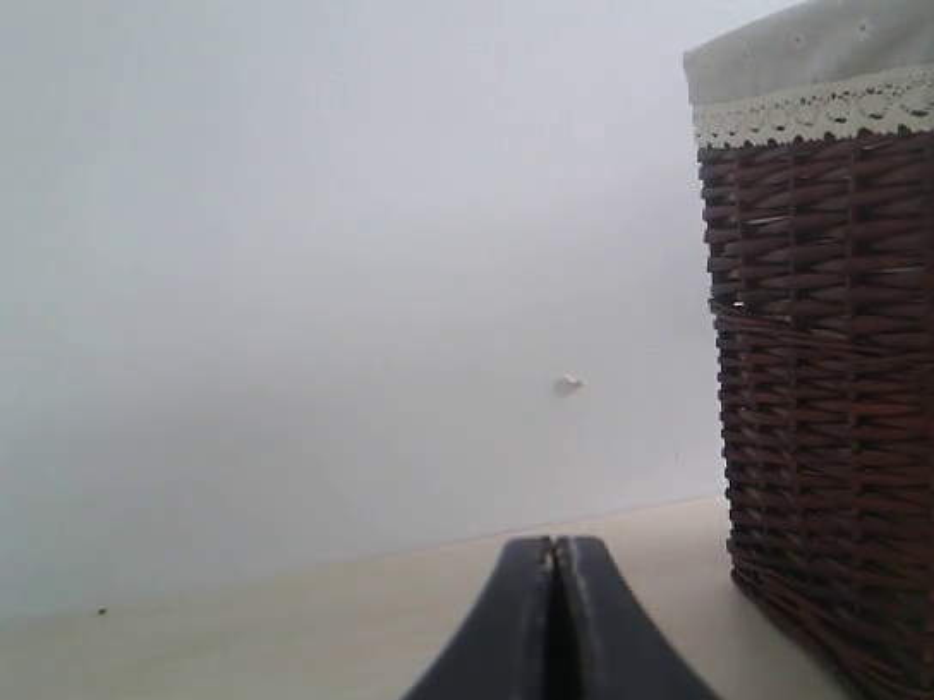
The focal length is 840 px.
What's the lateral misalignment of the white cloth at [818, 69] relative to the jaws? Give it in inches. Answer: Right: 5.1in.
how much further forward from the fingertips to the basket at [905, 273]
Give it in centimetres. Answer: Approximately 26.0cm.
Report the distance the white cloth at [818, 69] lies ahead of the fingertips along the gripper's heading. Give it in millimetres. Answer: Approximately 339mm.
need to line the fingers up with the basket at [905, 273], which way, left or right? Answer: Right.
